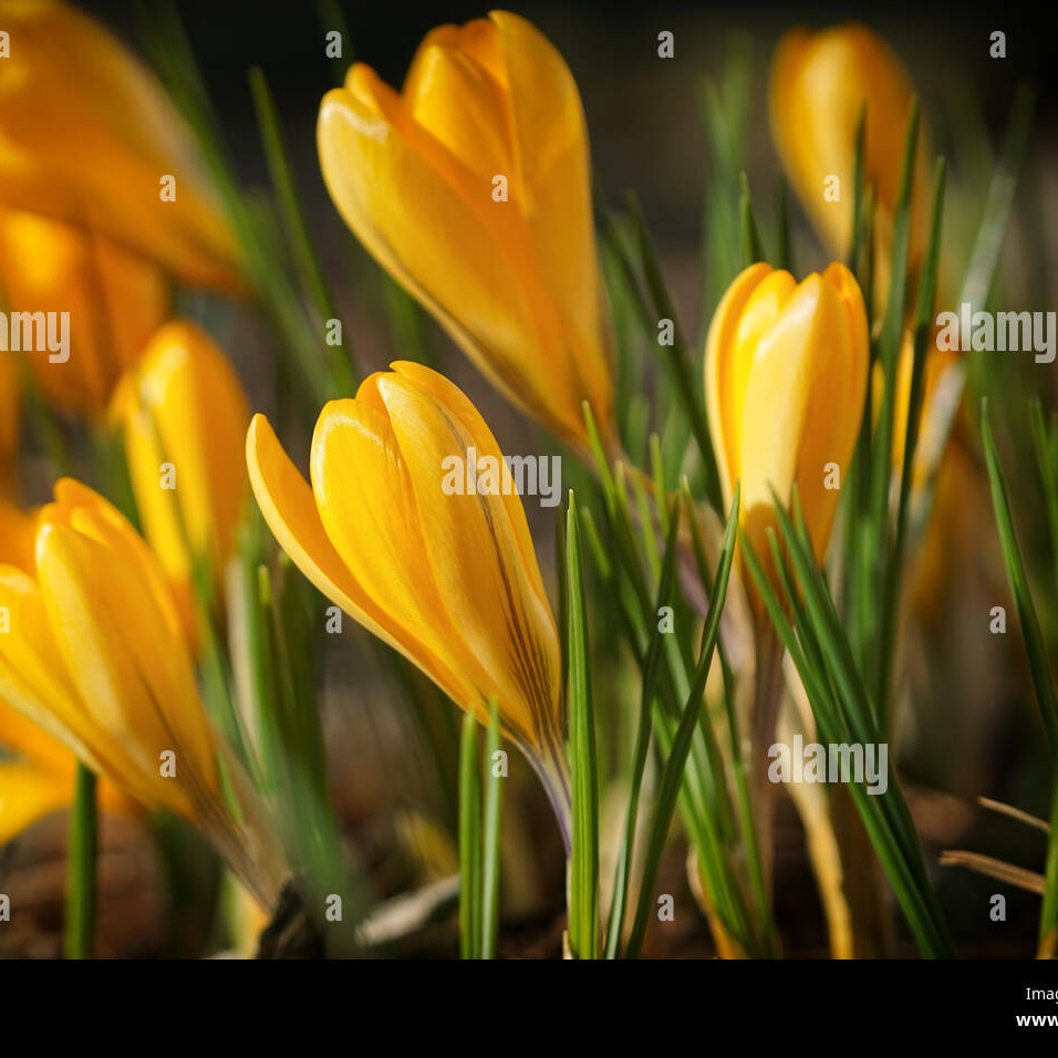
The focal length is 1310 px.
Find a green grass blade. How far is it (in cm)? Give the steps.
Pixel: (683, 738)
Edges: (635, 955), (739, 497)
Apparent span = sqrt((739 - 635)**2 + (955 - 497)**2) = 470 px
True span ~ 4.7 cm
Depth = focal length * true span / apparent span = 1310 * 4.7 / 470 = 13.1 cm
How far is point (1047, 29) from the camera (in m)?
0.19
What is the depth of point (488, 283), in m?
0.14
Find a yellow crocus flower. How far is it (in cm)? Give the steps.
Pixel: (424, 551)
Edges: (329, 405), (567, 832)
Apparent span = sqrt((567 - 329)**2 + (832 - 405)**2) = 489 px
True span ~ 4.6 cm
Depth = focal length * true span / apparent span = 1310 * 4.6 / 489 = 12.3 cm
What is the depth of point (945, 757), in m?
0.20
